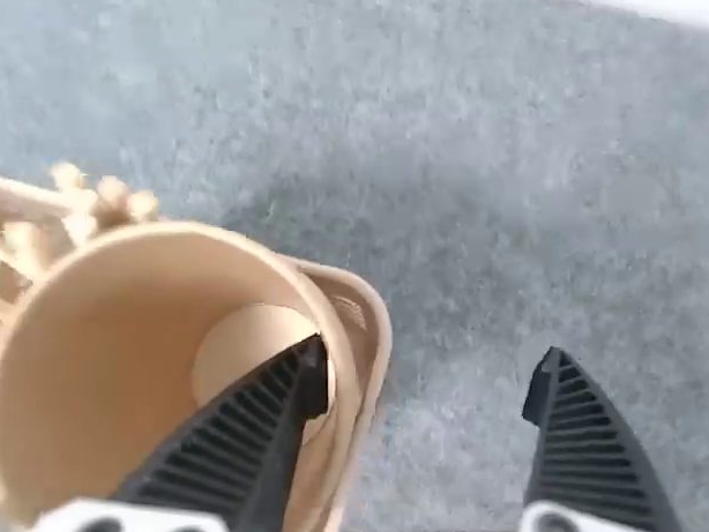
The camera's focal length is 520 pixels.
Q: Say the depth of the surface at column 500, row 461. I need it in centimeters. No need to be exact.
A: 27 cm
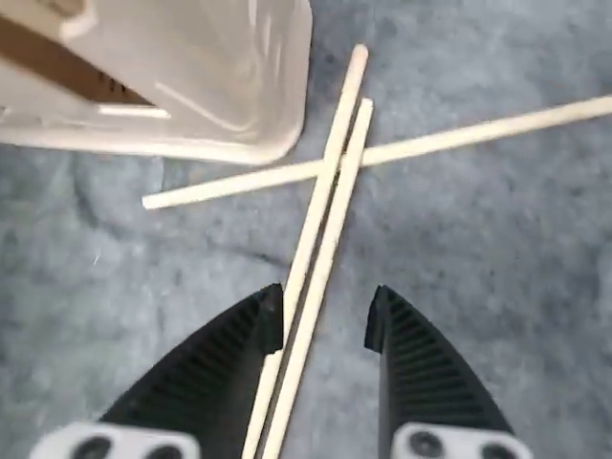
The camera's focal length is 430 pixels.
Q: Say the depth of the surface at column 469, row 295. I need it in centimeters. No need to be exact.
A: 16 cm
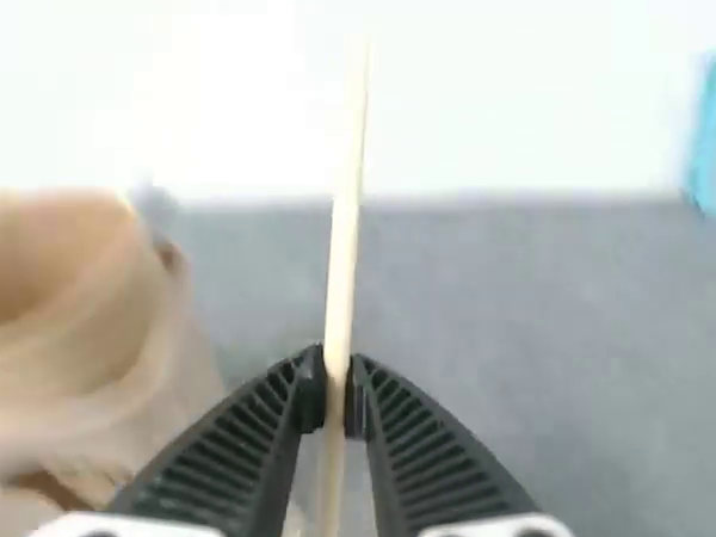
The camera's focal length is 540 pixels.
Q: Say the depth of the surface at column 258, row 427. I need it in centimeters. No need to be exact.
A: 10 cm
